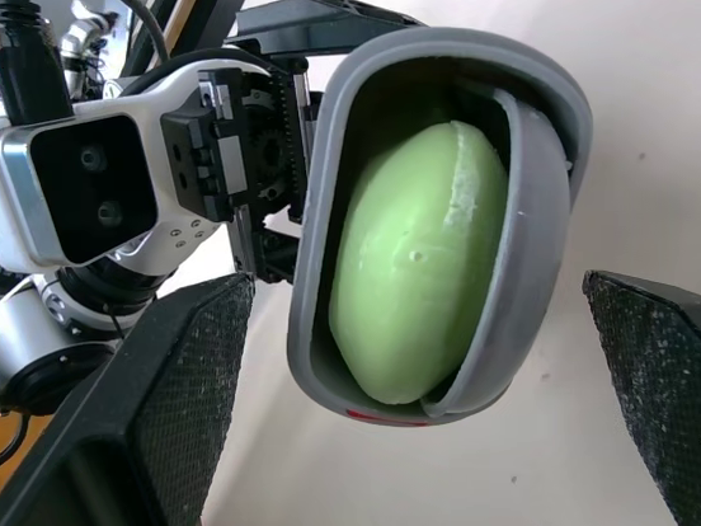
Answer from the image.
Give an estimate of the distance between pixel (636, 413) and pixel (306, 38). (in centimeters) 12.8
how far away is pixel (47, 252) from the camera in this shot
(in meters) 0.136
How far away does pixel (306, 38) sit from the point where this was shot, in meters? 0.146
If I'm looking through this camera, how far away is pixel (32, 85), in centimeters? 13.2
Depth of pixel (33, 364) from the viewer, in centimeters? 28.5
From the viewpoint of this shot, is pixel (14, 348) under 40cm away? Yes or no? Yes
